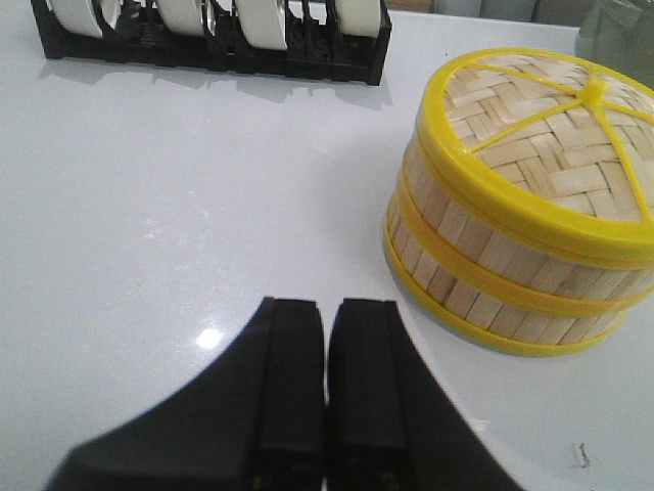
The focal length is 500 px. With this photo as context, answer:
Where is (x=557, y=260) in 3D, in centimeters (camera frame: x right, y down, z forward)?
(14.2, 2.3, 31.1)

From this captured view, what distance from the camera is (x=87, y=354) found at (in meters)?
0.345

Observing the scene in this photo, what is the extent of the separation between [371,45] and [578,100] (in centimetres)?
34.1

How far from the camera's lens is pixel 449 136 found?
339 millimetres

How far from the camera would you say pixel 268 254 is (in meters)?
0.429

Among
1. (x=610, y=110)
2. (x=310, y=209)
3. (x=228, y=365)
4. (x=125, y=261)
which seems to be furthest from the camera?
(x=310, y=209)

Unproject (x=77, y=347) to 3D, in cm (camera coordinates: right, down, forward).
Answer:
(-17.3, 8.6, 34.8)

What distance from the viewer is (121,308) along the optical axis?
1.226ft

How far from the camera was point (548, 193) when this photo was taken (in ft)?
1.002

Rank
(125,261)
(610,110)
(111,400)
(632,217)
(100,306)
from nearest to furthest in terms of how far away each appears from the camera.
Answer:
(632,217)
(111,400)
(610,110)
(100,306)
(125,261)

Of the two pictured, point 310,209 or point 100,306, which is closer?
point 100,306

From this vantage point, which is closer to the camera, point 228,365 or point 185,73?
point 228,365

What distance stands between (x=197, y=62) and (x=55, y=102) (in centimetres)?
16.5

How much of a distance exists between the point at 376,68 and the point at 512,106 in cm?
31.5

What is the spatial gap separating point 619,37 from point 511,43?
0.172 metres

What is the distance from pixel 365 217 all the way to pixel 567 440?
0.240 m

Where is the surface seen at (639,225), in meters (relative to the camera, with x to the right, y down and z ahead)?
(0.183, 0.002, 0.297)

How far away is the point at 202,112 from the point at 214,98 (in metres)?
0.029

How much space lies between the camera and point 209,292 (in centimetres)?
39.4

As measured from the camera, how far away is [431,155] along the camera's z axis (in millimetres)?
345

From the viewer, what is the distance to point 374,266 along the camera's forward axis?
0.436 m

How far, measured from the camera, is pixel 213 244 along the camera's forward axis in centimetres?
42.8

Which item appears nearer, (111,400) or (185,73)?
(111,400)
